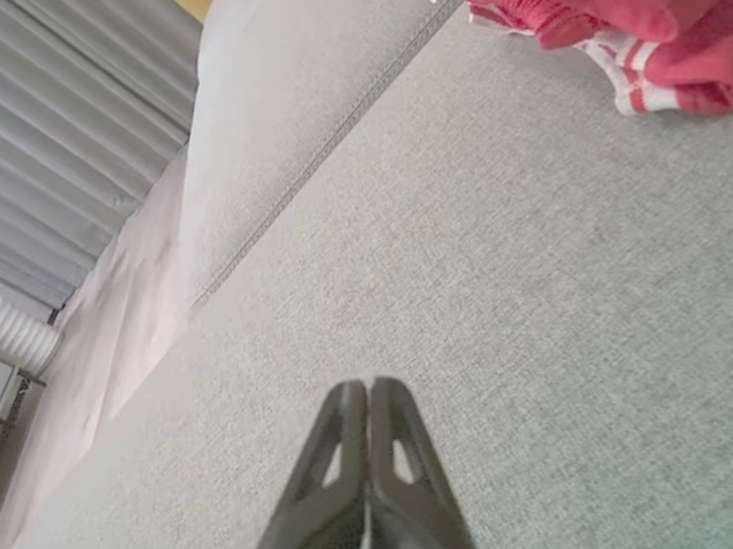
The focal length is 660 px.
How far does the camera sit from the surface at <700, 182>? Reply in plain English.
The z-distance from the camera to the surface at <700, 182> is 19 centimetres.

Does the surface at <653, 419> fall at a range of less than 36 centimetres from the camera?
Yes

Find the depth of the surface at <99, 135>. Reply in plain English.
The camera's distance to the surface at <99, 135> comes out to 376 centimetres.

